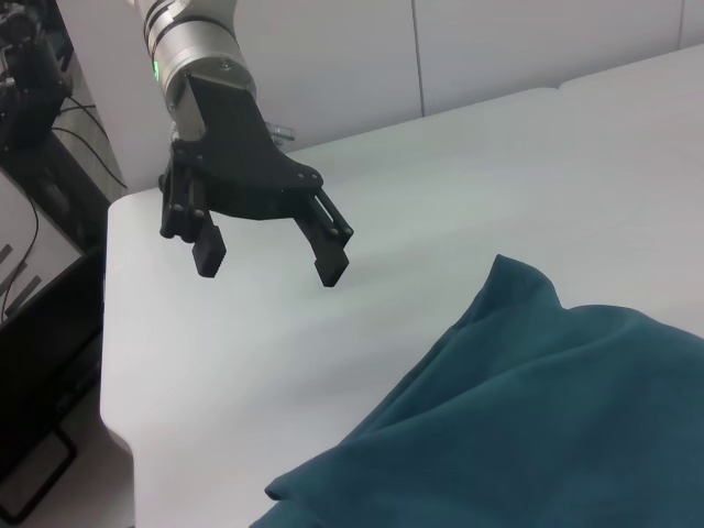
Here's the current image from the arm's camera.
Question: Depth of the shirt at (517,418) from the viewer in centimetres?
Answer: Looks like 37.0 cm.

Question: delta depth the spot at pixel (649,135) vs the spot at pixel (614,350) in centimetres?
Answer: Depth difference is 31.5 cm.

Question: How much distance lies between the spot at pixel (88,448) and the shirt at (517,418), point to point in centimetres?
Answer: I'd say 56.9 cm.

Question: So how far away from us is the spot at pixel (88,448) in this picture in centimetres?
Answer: Depth: 76.2 cm.

